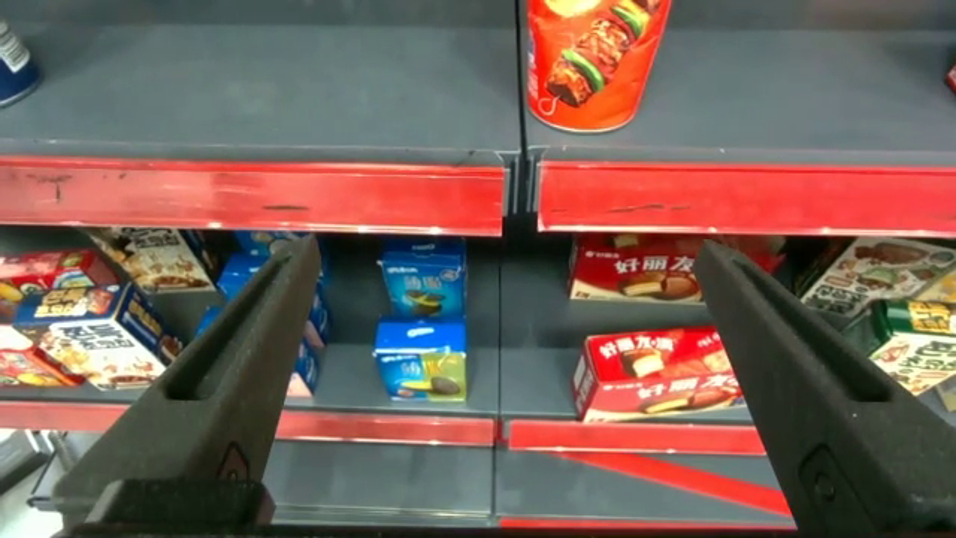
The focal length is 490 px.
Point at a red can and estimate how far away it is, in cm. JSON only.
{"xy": [596, 60], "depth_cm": 24.6}
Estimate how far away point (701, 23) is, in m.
0.347
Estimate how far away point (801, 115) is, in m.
0.282
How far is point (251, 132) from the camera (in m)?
0.285
